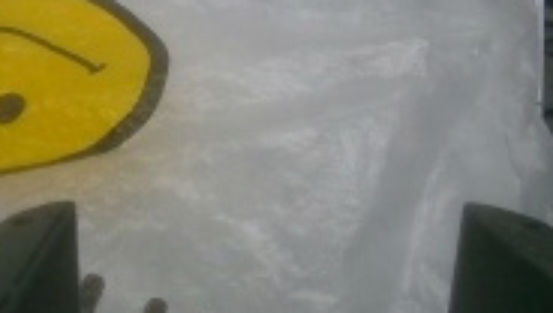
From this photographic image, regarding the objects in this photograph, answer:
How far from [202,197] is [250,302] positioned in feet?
0.129

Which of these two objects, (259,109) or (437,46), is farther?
(437,46)

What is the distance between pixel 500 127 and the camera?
242 millimetres

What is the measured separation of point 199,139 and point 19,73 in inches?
2.81

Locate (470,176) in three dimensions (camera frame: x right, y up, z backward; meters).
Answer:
(0.064, -0.007, -0.228)

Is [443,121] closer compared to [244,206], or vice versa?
[244,206]

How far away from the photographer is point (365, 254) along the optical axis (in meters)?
0.205

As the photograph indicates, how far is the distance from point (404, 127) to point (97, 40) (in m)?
0.116

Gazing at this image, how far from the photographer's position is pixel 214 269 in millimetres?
196

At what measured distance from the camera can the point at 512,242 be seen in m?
0.090

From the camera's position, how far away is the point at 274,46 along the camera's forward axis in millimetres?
248

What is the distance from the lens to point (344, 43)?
25.6cm

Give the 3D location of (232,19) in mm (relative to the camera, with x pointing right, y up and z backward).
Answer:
(-17, 52, -253)

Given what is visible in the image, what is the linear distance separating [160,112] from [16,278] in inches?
6.12

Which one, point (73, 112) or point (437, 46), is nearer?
point (73, 112)

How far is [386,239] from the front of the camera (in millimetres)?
209

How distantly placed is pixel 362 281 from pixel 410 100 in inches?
3.03

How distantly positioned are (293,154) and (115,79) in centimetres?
6.9

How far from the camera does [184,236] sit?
0.201 m

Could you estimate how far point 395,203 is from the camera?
0.218 m

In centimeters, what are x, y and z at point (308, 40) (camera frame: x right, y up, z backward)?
(1.1, 4.3, -25.3)
